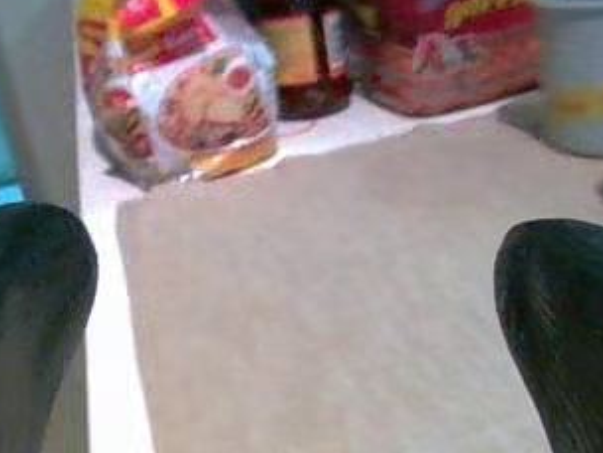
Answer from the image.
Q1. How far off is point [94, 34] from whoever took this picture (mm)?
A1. 500 millimeters

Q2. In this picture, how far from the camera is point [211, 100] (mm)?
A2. 457 millimeters

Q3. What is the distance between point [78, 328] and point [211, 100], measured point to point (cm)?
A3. 36.8 centimeters

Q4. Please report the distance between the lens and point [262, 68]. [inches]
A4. 18.7 inches

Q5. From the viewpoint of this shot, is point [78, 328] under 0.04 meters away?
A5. no

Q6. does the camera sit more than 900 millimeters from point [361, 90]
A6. no

